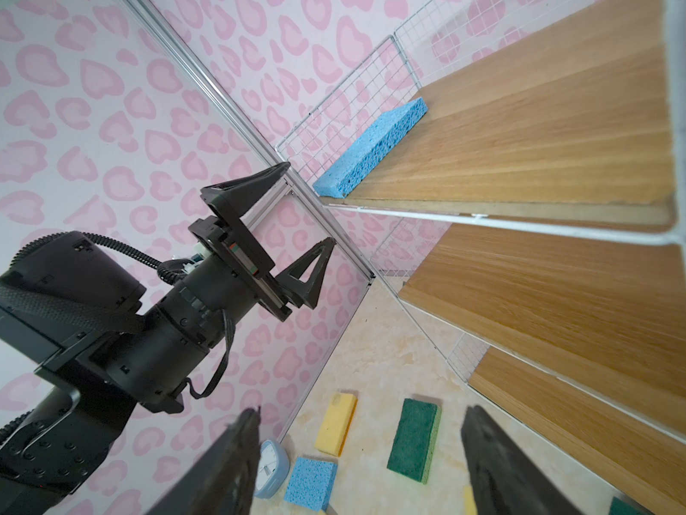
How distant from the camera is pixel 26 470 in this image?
0.207 meters

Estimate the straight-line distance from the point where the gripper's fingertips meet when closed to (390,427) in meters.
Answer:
0.542

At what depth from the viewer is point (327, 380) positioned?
2.545 ft

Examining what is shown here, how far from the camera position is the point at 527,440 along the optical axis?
39.9 centimetres

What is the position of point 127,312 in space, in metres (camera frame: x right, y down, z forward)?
(-0.151, 0.036, 0.213)

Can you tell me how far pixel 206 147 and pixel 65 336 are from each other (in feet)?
2.140

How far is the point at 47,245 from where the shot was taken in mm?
186

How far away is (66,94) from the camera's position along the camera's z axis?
0.613 m

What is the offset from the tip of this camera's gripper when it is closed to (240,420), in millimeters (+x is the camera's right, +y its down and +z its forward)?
(-35, -6, -8)

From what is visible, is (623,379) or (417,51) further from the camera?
(417,51)

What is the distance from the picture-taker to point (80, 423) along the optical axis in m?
0.205

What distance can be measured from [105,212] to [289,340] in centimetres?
51.8

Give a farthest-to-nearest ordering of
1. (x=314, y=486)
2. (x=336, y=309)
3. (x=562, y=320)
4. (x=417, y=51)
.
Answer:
(x=336, y=309), (x=314, y=486), (x=417, y=51), (x=562, y=320)

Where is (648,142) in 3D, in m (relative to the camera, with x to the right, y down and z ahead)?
(0.105, -0.037, 0.092)

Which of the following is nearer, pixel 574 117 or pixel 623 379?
pixel 574 117

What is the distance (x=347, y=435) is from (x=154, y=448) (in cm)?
44.2

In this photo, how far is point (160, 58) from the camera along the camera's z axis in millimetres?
698

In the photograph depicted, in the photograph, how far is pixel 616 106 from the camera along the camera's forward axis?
113 millimetres

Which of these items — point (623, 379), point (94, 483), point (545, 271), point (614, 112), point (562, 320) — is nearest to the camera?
point (614, 112)

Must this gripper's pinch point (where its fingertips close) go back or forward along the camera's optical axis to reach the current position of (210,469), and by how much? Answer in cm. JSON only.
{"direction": "back", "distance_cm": 2.5}

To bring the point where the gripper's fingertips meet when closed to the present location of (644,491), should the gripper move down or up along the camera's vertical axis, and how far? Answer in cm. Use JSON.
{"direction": "down", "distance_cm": 18.7}

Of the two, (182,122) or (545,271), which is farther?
(182,122)

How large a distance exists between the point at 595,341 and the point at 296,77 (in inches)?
24.64

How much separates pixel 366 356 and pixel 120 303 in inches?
23.73

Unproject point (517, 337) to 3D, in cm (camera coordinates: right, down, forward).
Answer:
(15.5, 6.7, 24.6)

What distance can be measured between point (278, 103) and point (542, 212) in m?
0.688

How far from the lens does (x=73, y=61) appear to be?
0.620 meters
